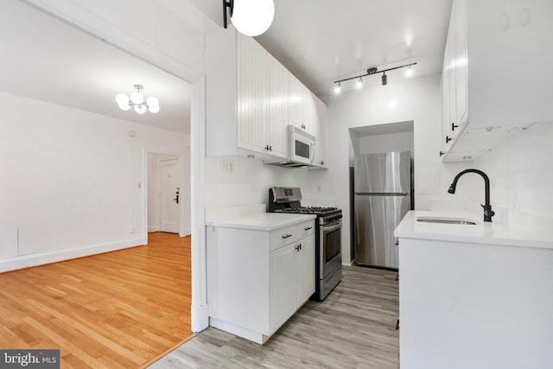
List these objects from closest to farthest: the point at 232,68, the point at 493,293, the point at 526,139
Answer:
the point at 493,293, the point at 526,139, the point at 232,68

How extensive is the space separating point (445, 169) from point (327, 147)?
1652mm

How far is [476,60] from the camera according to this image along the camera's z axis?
1.18 m

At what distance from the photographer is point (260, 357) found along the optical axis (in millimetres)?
1719

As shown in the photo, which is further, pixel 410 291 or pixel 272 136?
pixel 272 136

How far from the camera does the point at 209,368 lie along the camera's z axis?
5.27 feet

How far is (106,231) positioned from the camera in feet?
15.8

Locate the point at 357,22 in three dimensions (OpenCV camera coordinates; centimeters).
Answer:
(76, -152, 231)

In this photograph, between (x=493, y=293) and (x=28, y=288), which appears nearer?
(x=493, y=293)

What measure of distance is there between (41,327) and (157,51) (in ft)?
8.25

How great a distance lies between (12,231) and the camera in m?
3.70

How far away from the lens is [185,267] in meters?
3.88

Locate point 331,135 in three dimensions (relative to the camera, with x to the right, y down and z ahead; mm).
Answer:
(893, -802, 4004)

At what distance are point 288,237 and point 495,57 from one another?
169 centimetres

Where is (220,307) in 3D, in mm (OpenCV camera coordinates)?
(-464, 1021, 2047)

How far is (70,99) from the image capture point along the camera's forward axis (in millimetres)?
3955

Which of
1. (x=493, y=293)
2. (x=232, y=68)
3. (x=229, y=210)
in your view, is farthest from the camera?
(x=229, y=210)

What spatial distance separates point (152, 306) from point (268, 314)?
56.4 inches

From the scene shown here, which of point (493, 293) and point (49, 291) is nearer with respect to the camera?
point (493, 293)

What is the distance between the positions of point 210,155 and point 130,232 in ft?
13.6

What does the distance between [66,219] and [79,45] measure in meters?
3.18

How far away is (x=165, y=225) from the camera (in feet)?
23.4

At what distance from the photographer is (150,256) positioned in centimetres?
452
